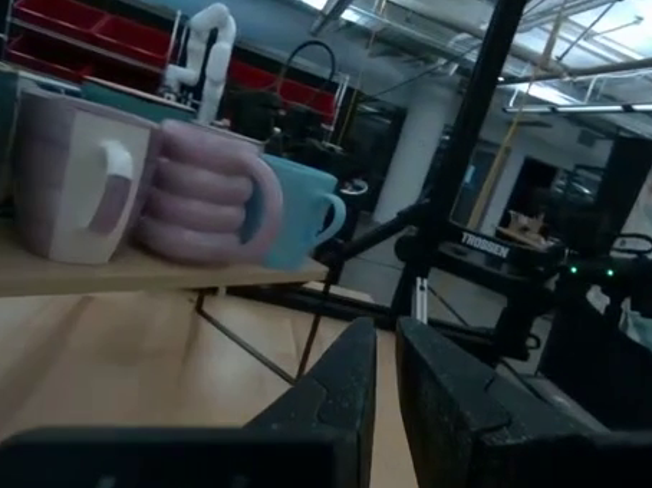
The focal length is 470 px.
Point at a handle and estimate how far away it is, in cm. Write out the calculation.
Pixel: (119, 161)
Edge pixels: (103, 232), (119, 142)
Span in pixels = sqrt((119 - 103)^2 + (232 - 142)^2) = 91 px
True span: about 5.7 cm
Depth = focal length * true span / span in pixels = 470 * 5.7 / 91 = 29.4 cm
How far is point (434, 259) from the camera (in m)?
0.79
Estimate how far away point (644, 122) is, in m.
5.24
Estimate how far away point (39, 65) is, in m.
3.42
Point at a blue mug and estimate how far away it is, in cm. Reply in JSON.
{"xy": [308, 184], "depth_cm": 41.8}
